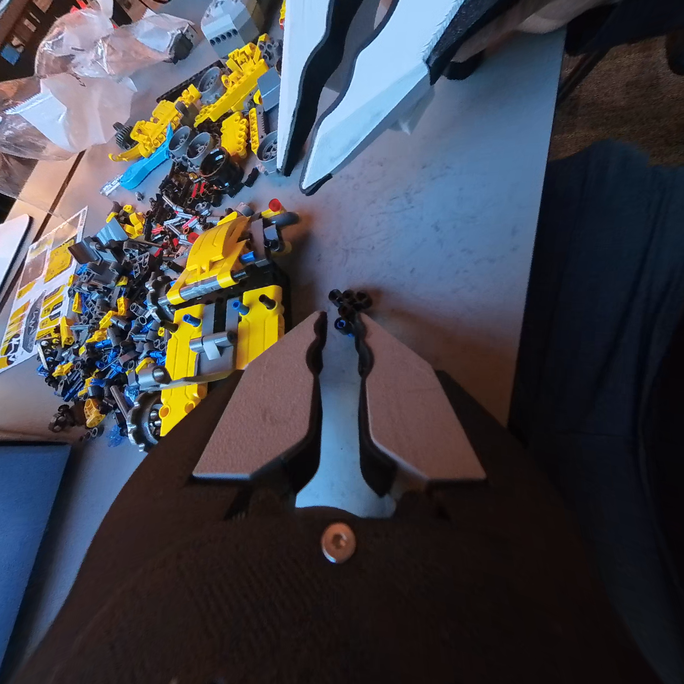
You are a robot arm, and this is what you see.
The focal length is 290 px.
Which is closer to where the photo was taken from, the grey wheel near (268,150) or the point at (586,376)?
The point at (586,376).
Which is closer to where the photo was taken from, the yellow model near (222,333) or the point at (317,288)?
The yellow model near (222,333).
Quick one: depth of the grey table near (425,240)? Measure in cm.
16 centimeters.
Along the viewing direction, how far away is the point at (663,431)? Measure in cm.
16 centimeters.
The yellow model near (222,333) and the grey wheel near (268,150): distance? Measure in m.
0.17 meters.
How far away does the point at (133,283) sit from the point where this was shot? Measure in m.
0.26 meters.
